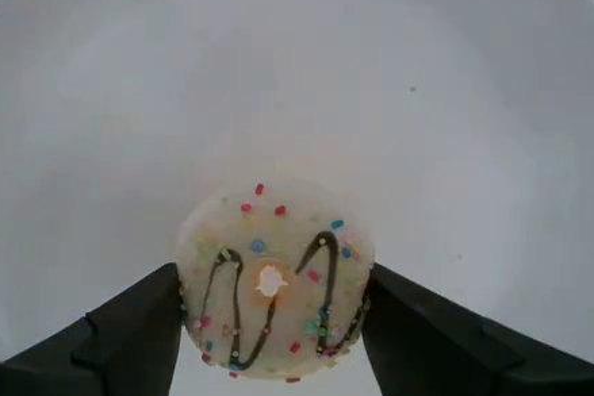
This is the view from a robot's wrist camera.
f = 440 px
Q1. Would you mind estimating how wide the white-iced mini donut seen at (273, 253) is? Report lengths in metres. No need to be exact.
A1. Measured across, the white-iced mini donut seen at (273, 253) comes to 0.04 m.

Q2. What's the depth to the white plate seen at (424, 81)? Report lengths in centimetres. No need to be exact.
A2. In camera coordinates, the white plate seen at (424, 81) has a depth of 11 cm.

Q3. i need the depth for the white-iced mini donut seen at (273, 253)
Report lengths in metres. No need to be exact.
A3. The white-iced mini donut seen at (273, 253) is at a depth of 0.09 m.

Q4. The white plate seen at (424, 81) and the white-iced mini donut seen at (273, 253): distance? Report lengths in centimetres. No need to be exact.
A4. The distance of the white plate seen at (424, 81) from the white-iced mini donut seen at (273, 253) is about 6 cm.

